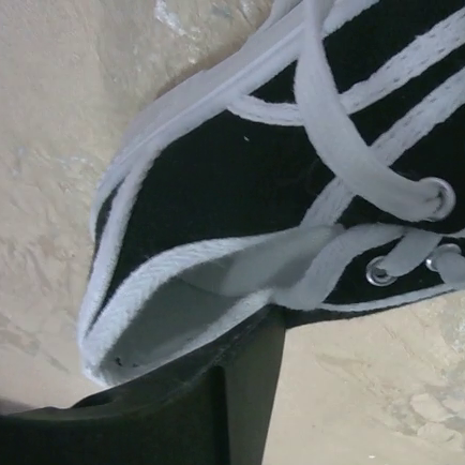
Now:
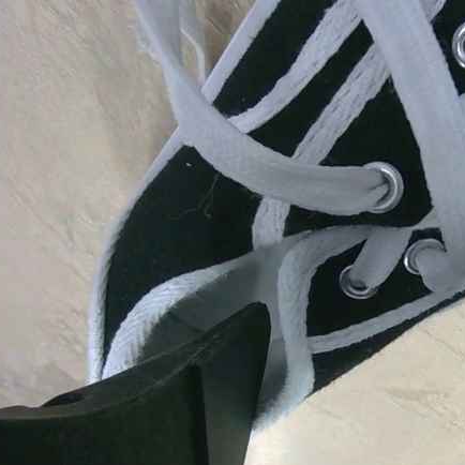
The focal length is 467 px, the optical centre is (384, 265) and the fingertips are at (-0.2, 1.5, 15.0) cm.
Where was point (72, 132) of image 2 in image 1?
[54, 69]
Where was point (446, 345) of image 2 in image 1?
[381, 324]
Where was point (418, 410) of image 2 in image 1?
[340, 375]
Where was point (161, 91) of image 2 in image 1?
[168, 57]
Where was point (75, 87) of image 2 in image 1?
[72, 29]
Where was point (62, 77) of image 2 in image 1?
[60, 17]
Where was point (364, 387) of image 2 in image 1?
[296, 349]
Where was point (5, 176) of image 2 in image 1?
out of view
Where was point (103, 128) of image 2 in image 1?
[92, 74]
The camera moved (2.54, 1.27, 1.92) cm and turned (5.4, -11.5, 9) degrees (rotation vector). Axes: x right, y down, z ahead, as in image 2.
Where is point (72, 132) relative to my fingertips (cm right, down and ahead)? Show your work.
Match in image 1: (54, 69)
Lens distortion: small
Corrected for the turn = (54, 69) rotated by (-5.4, 11.5, -9) degrees = (166, 177)
Shift in x = 166 - 72 = 94 px
Pixels from centre = 166 - 384 = -218 px
Depth = (focal length * move right - pixels from centre * move ahead) / shift = (467 * 2.54 - (-218) * 1.92) / 94 = (1186.18 - (-418.56)) / 94 = 1604.74 / 94 = 17.1 cm
Right of the camera ~ -11.6 cm
Down from the camera ~ -4.9 cm
From the fingertips = (right, down, depth) - fingertips = (-11.6, -4.9, 17.1) - (-0.2, 1.5, 15.0) = (-11.4, -6.4, 2.1) cm
Between the fingers? no
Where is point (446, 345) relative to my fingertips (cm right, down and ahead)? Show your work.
Match in image 1: (381, 324)
Lens distortion: small
Corrected for the turn = (381, 324) rotated by (-5.4, 11.5, -9) degrees = (490, 363)
Shift in x = 490 - 446 = 44 px
Pixels from centre = 490 - 384 = 106 px
Depth = (focal length * move right - pixels from centre * move ahead) / shift = (467 * 2.54 - 106 * 1.92) / 44 = (1186.18 - 203.52) / 44 = 982.66 / 44 = 22.3 cm
Right of the camera = (x - centre x) * depth / focal length = (446 - 384) * 22.3 / 467 = 3.0 cm
Down from the camera = (y - centre y) * depth / focal length = (345 - 265) * 22.3 / 467 = 3.8 cm
From the fingertips = (right, down, depth) - fingertips = (3.0, 3.8, 22.3) - (-0.2, 1.5, 15.0) = (3.2, 2.3, 7.3) cm
Between the fingers? no
